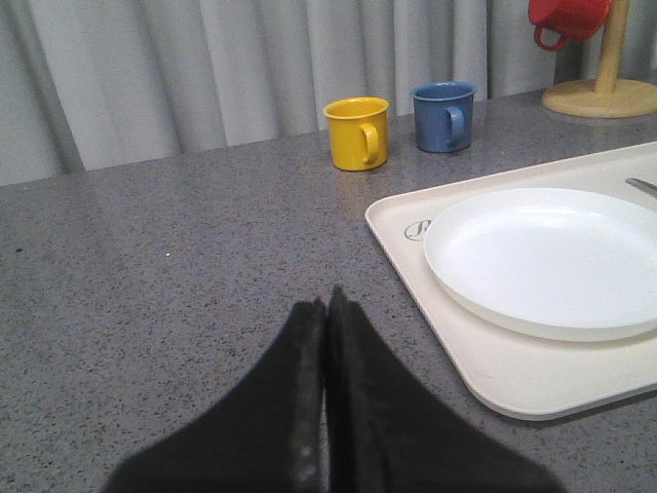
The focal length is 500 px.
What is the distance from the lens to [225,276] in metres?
0.429

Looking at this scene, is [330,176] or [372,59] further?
[372,59]

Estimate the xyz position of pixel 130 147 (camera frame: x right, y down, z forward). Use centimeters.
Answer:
(-27.7, -10.7, 70.7)

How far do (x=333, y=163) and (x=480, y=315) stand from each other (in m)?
0.337

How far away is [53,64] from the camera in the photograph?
63.9 centimetres

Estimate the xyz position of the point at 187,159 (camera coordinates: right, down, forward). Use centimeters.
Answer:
(-20.0, -9.0, 70.9)

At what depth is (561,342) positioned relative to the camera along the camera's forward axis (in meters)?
0.315

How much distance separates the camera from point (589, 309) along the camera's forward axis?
1.101 ft

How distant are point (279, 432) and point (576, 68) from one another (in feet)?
2.907

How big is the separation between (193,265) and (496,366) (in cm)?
27.2

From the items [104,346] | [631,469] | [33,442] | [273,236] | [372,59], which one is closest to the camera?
[631,469]

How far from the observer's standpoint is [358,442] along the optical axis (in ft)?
0.234

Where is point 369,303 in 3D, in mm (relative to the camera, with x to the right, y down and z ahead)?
(30, 60, 380)

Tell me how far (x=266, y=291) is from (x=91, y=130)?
1.414 feet

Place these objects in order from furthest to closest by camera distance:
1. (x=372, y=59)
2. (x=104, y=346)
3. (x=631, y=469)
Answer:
(x=372, y=59), (x=104, y=346), (x=631, y=469)

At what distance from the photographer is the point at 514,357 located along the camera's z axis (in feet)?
1.012

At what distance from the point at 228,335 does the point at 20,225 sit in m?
0.361

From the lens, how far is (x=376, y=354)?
9.3 cm

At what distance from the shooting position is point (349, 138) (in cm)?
57.9

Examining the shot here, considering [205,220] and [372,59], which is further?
[372,59]

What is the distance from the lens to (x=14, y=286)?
45.8 cm

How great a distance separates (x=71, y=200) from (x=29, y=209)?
0.049 metres

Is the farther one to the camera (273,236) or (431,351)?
(273,236)
